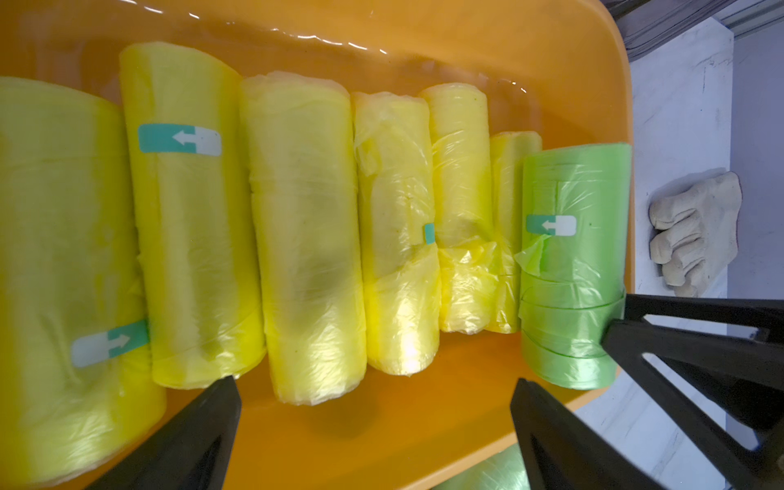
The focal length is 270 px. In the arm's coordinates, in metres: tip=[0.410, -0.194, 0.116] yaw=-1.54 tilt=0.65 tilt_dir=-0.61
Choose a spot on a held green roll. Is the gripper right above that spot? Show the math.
Held green roll: pixel (573, 262)
Going straight down, the gripper lands at: (355, 357)
Offset right in the image ≈ 0.113 m
Offset up in the image ≈ 0.042 m
Image right, in the arm's axes = (cos(yaw), sin(yaw)) = (cos(-1.54), sin(-1.54)) = (0.031, -1.000)
Image up, in the arm's axes = (-sin(yaw), cos(yaw)) = (1.000, 0.031)
Move = offset right · image right + offset up · image up = 0.113 · (0.031, -1.000) + 0.042 · (1.000, 0.031) = (0.046, -0.112) m
Goal = tip + move = (0.410, -0.194) + (0.046, -0.112) = (0.456, -0.306) m
Distance to move = √(0.046² + (-0.112)²) = 0.121 m
Lined up (within 0.02 m)? 0.121 ≥ 0.02, so no
